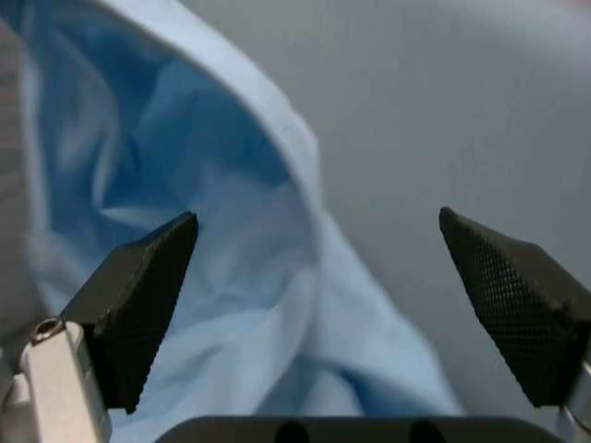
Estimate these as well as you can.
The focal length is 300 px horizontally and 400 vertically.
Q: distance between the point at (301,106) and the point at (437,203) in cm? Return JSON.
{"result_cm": 30.3}
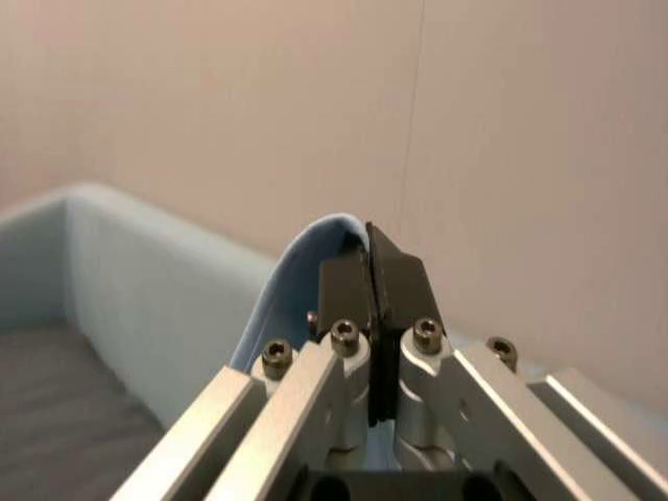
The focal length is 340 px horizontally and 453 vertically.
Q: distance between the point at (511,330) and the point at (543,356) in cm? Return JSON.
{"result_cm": 4.7}
